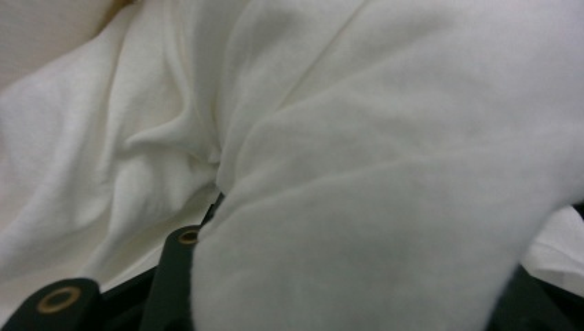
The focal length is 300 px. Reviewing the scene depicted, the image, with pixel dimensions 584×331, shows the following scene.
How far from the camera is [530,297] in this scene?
2.36 inches

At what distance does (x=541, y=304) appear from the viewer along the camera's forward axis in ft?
0.192
